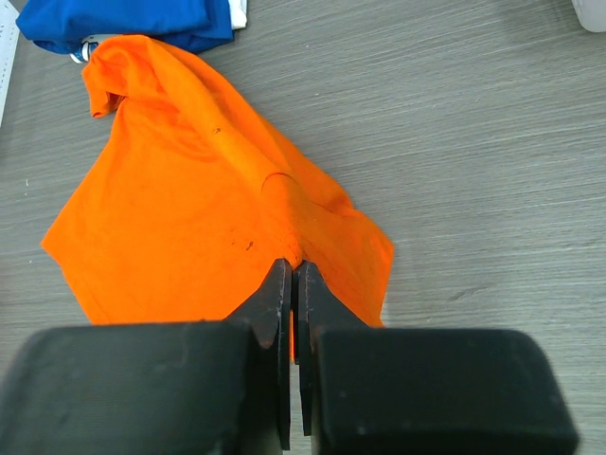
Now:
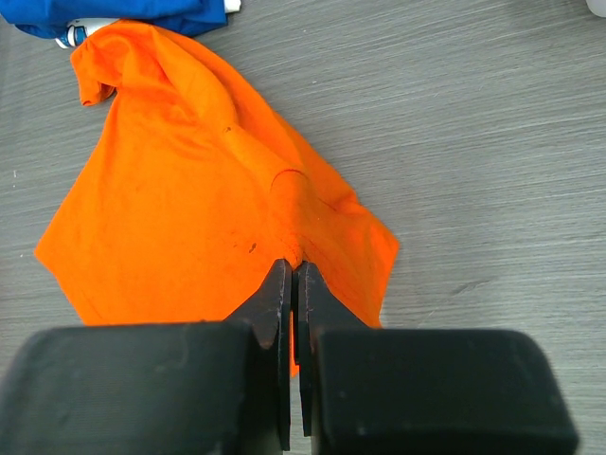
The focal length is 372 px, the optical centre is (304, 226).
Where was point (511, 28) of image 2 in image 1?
[506, 43]
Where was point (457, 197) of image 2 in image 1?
[455, 205]
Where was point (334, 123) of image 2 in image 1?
[335, 134]
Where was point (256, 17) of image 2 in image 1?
[261, 33]
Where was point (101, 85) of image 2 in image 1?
[110, 95]
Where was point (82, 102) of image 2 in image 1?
[93, 114]
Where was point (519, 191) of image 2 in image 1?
[515, 200]
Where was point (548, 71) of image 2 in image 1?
[543, 84]
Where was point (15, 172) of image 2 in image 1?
[27, 180]
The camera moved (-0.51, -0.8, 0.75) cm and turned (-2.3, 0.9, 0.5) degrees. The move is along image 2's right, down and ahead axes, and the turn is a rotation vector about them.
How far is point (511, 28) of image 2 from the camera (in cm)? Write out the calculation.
Same point in image 1: (506, 43)
Lens distortion: small
Without the rotation = (506, 43) rotated by (2.3, -0.9, -0.5) degrees = (501, 24)
Shift in x = 501 − 511 = -10 px
Pixels from centre = 501 − 304 = 197 px
Depth = (focal length × move right − pixels from centre × move ahead) ÷ shift = (372 × (-0.51) − 197 × 0.75) ÷ (-10) = (-189.72 − 147.75) ÷ (-10) = -337.47 ÷ (-10) = 33.7 cm
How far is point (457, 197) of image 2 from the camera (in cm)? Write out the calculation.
Same point in image 1: (455, 205)
Lens distortion: small
Without the rotation = (455, 205) rotated by (2.3, -0.9, -0.5) degrees = (448, 189)
Shift in x = 448 − 457 = -9 px, too small to triangulate
Estimated depth ≈ 33.0 cm
